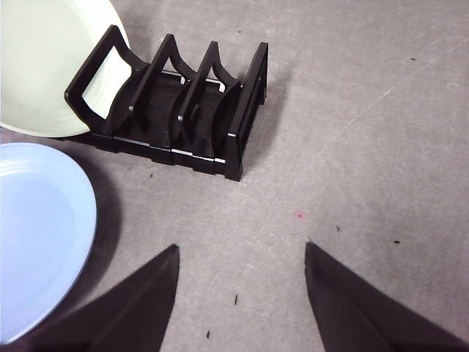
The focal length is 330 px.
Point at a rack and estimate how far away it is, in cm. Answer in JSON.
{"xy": [181, 117], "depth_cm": 28.8}
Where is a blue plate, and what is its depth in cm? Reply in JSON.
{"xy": [47, 202], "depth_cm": 32.5}
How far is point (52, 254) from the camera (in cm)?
30.1
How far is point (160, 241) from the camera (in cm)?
31.3
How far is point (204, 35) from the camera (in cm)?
45.2
